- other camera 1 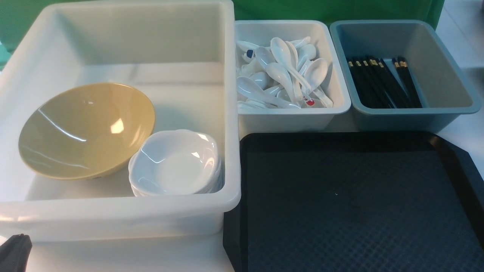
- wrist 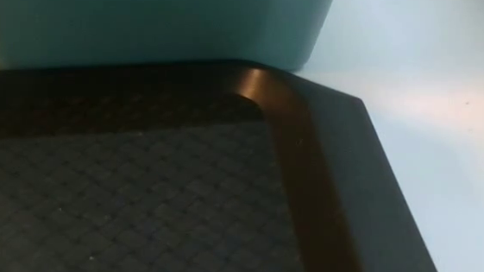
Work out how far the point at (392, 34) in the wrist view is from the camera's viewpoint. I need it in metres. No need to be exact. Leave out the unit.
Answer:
0.47
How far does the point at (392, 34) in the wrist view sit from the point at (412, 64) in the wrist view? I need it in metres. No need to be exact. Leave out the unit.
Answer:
0.03
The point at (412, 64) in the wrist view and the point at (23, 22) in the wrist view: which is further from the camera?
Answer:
point at (412, 64) in the wrist view
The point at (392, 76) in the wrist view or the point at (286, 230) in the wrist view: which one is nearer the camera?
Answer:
point at (286, 230) in the wrist view
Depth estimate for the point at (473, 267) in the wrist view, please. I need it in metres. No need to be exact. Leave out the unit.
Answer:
0.32
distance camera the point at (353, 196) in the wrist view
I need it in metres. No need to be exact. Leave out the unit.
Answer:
0.30
